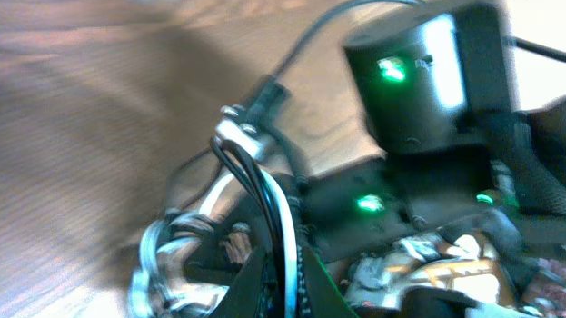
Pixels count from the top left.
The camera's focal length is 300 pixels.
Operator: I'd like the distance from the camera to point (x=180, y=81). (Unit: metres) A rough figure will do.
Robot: ~0.33 metres
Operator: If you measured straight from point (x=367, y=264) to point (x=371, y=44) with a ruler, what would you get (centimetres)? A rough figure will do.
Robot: ~37 centimetres
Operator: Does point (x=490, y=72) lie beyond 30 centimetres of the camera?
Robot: no
